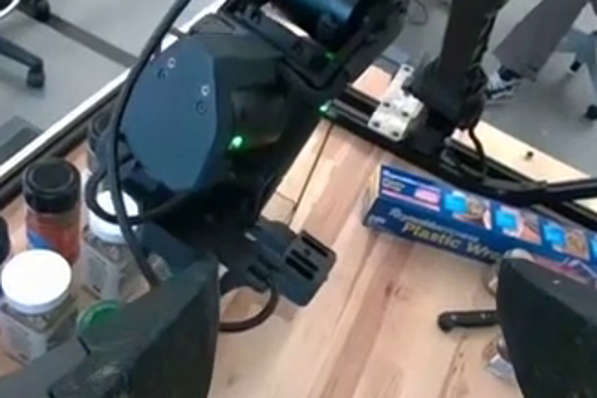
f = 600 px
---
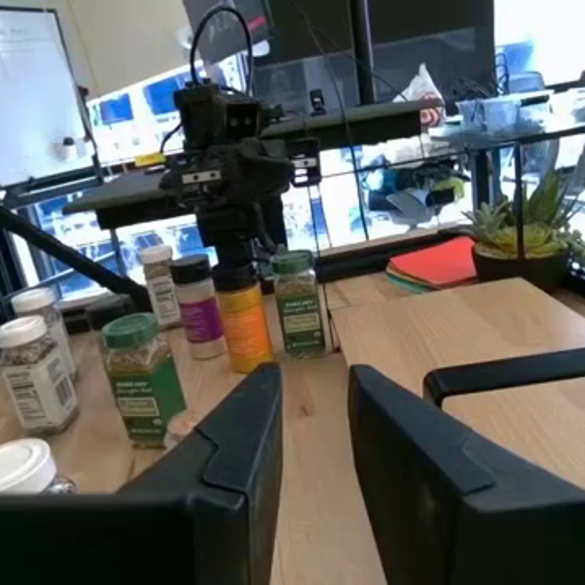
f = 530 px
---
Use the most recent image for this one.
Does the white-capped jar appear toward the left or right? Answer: Left.
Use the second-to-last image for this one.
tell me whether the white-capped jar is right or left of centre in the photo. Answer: Left.
